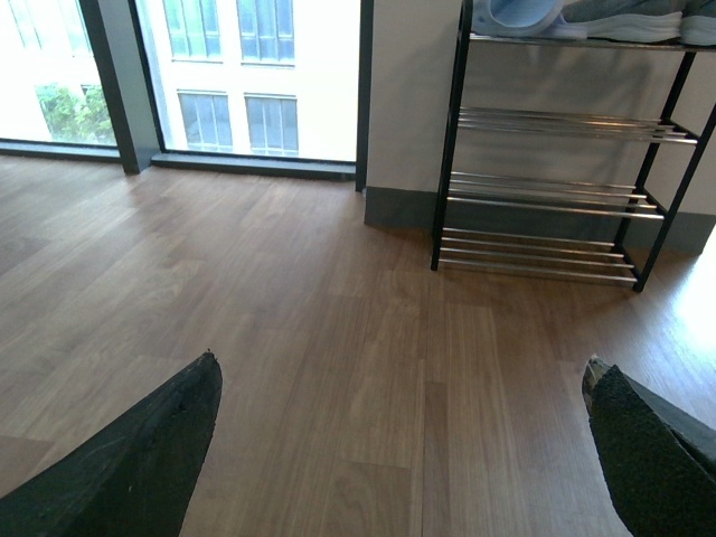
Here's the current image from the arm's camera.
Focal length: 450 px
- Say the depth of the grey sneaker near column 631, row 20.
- 0.77 metres
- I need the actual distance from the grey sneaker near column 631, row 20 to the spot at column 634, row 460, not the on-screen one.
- 0.93 metres
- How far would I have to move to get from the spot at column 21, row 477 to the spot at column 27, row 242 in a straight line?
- 0.80 metres
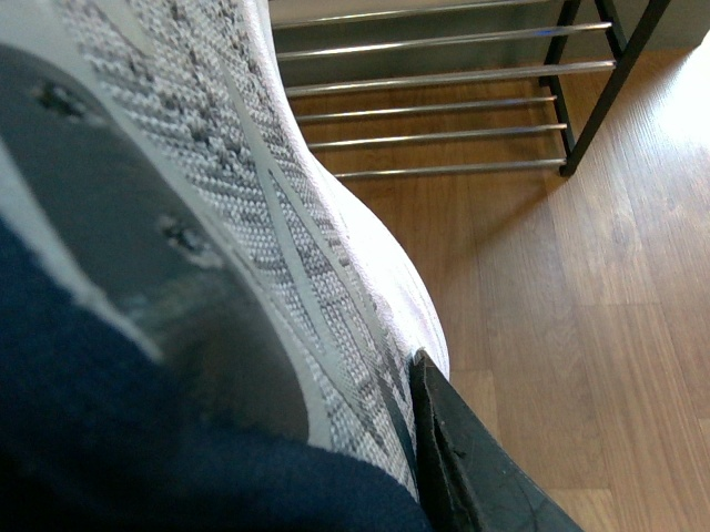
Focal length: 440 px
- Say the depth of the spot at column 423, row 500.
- 0.07 metres
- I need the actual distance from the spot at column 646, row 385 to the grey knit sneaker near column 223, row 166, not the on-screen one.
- 0.54 metres
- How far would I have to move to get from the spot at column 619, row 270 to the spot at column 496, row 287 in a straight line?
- 0.15 metres
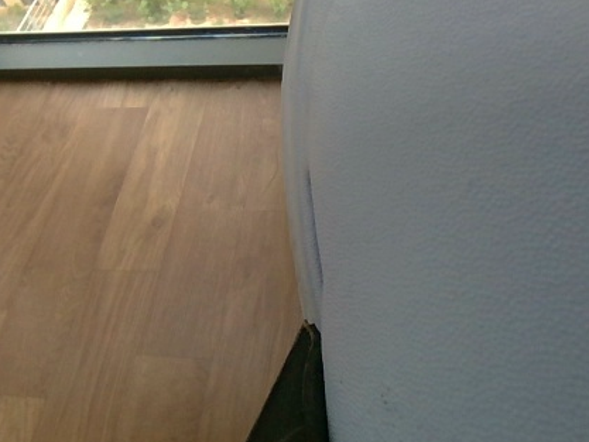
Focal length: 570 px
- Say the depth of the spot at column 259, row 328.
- 0.73 metres
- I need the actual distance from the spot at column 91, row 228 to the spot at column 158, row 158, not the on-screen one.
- 0.16 metres
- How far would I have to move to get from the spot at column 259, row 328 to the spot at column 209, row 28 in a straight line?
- 0.58 metres
